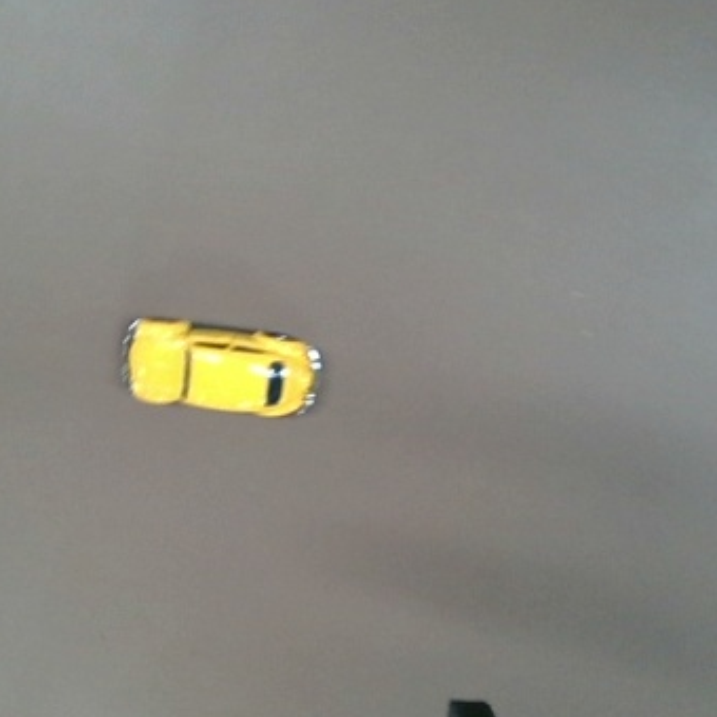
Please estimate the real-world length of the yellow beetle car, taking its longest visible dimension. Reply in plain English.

Best guess, 11 cm.

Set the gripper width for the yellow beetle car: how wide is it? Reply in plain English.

Somewhere near 5 cm.

